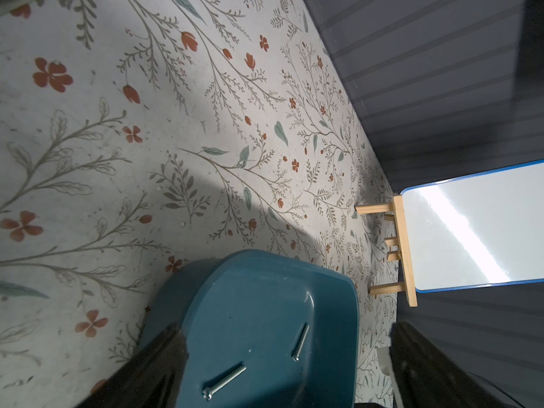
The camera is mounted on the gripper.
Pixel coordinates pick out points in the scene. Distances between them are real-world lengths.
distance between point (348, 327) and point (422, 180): 58.5 centimetres.
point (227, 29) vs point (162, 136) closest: Point (162, 136).
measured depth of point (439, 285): 43.3 centimetres.
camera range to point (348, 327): 27.4 centimetres.
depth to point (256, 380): 22.8 centimetres.
